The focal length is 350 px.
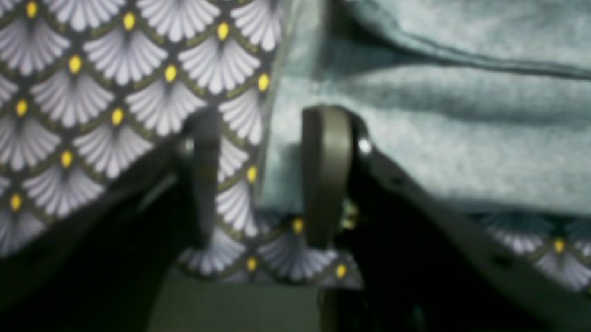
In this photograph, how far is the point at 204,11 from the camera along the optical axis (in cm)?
13.4

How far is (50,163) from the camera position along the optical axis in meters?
0.132

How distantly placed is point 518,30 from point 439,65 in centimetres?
3.3

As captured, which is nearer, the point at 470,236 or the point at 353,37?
the point at 470,236

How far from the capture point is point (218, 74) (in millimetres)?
138

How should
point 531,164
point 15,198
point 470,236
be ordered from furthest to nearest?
1. point 531,164
2. point 15,198
3. point 470,236

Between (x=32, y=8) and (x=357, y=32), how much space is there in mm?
130

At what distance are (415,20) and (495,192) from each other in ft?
0.246

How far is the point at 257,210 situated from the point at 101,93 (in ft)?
0.262

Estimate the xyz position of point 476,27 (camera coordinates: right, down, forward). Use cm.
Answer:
(7.1, -5.5, 14.0)

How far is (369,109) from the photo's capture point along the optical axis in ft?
0.455

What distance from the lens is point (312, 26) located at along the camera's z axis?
0.461 ft

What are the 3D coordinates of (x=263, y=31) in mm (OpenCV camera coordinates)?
(-13, -55, 139)

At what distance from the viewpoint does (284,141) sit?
5.45 inches

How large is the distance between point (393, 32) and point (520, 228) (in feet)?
0.342

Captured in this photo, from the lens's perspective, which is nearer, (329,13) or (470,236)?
(470,236)

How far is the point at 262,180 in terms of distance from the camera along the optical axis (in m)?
0.141

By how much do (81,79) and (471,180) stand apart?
0.159m

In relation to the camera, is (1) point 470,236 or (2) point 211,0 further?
(2) point 211,0

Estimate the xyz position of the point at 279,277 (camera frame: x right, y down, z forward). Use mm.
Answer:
(-7, 47, 149)

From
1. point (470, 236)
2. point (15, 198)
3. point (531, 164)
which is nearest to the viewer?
point (470, 236)

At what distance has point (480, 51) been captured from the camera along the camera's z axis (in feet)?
0.462

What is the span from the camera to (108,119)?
0.134 meters
